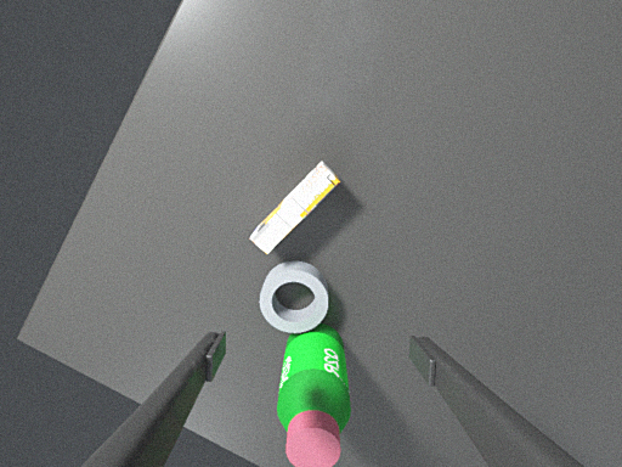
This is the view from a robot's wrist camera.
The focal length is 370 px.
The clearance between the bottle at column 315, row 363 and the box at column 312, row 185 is 7.0 cm.
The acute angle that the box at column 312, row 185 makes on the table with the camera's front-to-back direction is 40°.
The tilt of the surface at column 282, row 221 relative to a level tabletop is 0°.
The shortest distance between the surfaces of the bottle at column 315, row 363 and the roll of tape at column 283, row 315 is 0.4 cm.
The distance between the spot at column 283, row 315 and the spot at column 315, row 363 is 4.8 cm.
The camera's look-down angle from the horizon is 74°.
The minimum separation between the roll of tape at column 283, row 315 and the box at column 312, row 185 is 1.7 cm.
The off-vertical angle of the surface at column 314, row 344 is 0°.
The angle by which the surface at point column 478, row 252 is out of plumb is 90°.
